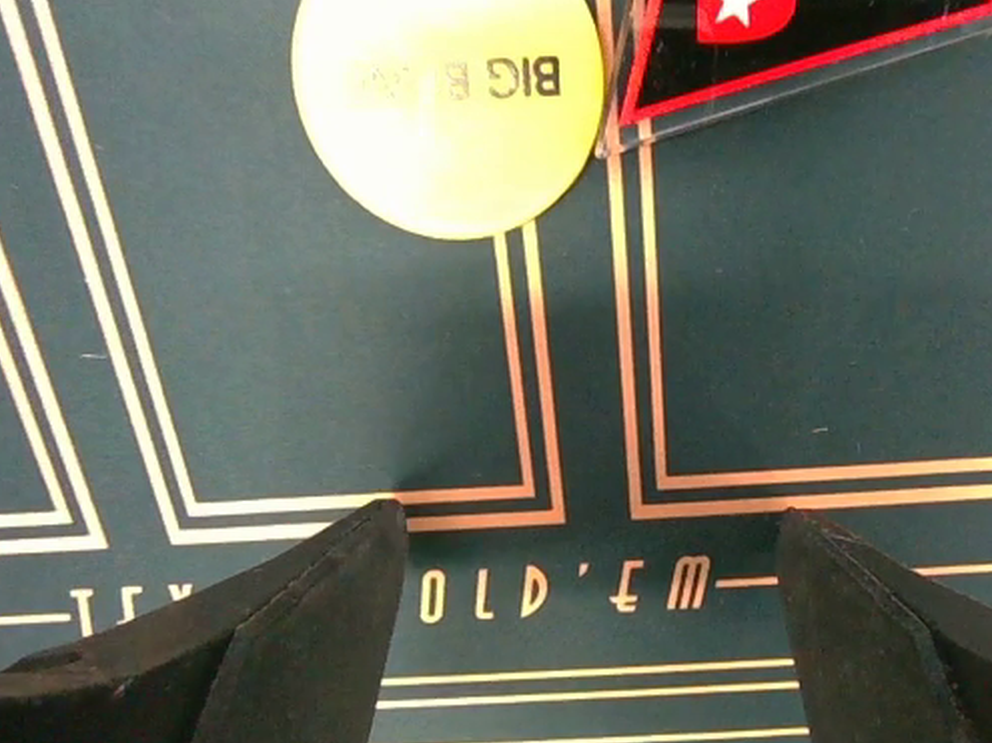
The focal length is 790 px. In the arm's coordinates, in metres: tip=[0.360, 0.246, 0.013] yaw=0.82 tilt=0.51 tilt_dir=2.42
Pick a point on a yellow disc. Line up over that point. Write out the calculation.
Yellow disc: pixel (447, 59)
Going straight down, the gripper lands at: (592, 512)
Gap right in the image ≈ -0.023 m
Gap up in the image ≈ 0.080 m
Image right, in the arm's axes = (cos(yaw), sin(yaw)) = (cos(0.82), sin(0.82)) = (0.682, 0.731)
Image up, in the arm's axes = (-sin(yaw), cos(yaw)) = (-0.731, 0.682)
Move = gap right × image right + gap up × image up = -0.023 × (0.682, 0.731) + 0.080 × (-0.731, 0.682) = (-0.074, 0.038) m
Target = tip + move = (0.360, 0.246) + (-0.074, 0.038) = (0.286, 0.284) m
Distance to move = √((-0.074)² + 0.038²) = 0.083 m
Lined up to begin with (within 0.02 m)? 0.083 ≥ 0.02, so no
